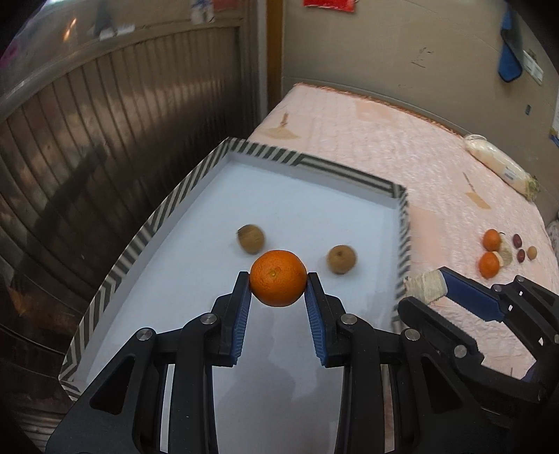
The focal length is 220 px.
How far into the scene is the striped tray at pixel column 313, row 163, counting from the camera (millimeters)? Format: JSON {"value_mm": 234}
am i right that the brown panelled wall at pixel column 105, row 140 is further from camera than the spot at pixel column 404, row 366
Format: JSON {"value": true}
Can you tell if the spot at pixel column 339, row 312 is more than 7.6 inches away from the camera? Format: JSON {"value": false}
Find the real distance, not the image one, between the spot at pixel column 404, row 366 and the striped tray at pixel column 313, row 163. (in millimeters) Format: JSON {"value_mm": 218}
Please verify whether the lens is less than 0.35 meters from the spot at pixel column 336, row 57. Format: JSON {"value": false}
